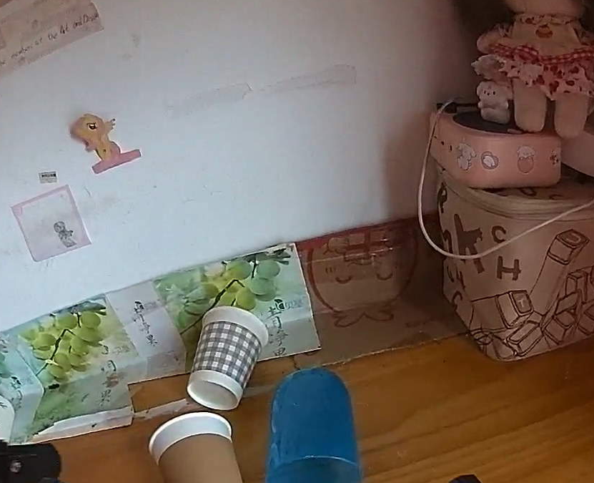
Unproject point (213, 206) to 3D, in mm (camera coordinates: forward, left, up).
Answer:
(434, 82, 36)

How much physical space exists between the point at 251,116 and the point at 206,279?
6.97 inches

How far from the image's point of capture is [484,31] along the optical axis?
1.210ft

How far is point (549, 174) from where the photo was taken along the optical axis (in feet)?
1.11

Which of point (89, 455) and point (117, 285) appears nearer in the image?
point (89, 455)

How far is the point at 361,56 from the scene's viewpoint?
390 mm

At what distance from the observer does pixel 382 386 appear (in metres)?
0.39

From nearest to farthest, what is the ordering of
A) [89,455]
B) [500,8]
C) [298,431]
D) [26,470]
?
[26,470] → [298,431] → [500,8] → [89,455]

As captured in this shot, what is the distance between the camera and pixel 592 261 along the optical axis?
1.124 ft

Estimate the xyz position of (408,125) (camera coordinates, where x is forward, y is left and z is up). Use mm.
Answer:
(426, -111, 120)

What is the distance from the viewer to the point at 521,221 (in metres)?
0.32

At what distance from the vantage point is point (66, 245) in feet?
1.39

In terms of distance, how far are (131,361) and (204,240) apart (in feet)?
0.60

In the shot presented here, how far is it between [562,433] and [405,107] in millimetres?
331

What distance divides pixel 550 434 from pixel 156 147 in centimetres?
43.6

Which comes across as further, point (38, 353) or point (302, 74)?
point (38, 353)

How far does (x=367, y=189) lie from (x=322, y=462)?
26.9 cm

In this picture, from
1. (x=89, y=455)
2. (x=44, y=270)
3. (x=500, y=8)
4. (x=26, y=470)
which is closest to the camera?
(x=26, y=470)

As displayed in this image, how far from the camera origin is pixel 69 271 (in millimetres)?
434

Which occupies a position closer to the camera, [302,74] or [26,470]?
[26,470]

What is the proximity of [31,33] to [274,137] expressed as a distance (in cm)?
25.7

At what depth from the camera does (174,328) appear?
485mm

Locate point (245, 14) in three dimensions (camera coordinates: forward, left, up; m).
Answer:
(0.359, 0.040, 0.208)
